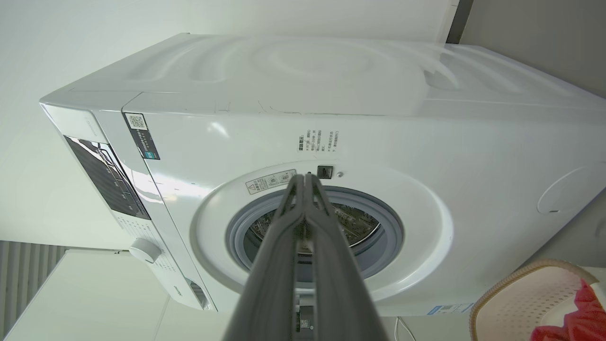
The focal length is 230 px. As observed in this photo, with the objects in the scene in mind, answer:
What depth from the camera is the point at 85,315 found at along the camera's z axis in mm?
1027

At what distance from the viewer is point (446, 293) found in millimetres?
563

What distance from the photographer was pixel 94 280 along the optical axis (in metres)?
1.159

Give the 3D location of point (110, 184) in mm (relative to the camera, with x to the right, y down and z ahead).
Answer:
(-294, 27, 351)

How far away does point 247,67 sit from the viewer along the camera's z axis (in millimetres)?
402

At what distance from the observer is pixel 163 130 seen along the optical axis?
27.9cm

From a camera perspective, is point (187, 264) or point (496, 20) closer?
point (187, 264)

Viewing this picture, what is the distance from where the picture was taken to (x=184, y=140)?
0.288 m

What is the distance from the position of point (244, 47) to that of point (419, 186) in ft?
1.536

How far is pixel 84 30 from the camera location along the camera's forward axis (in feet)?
2.351

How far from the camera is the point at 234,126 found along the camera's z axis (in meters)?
0.275

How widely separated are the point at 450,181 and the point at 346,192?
0.485 feet

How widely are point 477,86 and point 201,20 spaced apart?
2.519 feet

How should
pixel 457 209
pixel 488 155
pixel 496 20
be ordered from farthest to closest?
1. pixel 496 20
2. pixel 457 209
3. pixel 488 155

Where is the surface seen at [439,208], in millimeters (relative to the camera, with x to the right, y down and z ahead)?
(225, 69, 383)

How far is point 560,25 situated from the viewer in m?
0.440

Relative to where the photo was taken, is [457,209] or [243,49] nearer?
[457,209]

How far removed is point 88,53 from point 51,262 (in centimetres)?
126.7

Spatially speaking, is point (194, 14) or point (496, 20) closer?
point (496, 20)

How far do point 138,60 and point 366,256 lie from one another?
0.614 meters

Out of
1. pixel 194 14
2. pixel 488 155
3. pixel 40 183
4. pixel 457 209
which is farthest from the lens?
pixel 40 183

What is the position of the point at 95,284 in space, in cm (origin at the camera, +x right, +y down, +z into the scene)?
(-105.5, 60.2, 114.0)

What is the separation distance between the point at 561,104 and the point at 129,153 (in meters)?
0.610
